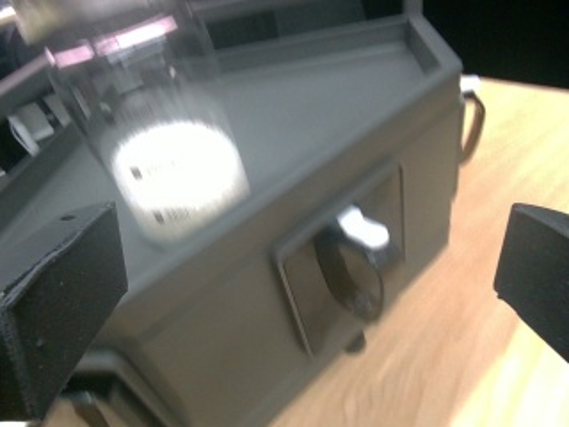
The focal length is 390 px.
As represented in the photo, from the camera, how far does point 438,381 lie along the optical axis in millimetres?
185

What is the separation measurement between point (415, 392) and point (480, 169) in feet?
0.613

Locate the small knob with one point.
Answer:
(354, 257)

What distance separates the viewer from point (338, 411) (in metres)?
0.177

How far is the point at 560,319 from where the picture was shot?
7.5 cm

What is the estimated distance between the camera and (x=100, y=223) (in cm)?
7.6

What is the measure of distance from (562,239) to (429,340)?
0.475ft

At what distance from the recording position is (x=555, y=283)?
75mm

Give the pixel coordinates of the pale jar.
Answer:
(168,169)

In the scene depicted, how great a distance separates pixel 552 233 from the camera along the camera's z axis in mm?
75

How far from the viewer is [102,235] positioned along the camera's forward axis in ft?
0.252

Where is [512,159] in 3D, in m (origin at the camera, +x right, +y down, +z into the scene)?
(0.176, -0.042, 0.299)

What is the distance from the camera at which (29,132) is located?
6.519 feet

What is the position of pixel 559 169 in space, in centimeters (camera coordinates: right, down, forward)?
(19.7, -3.1, 27.9)

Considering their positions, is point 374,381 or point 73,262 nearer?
point 73,262

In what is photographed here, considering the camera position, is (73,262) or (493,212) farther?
(493,212)

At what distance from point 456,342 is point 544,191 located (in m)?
0.138

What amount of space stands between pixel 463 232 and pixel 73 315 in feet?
0.791

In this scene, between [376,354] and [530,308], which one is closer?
[530,308]
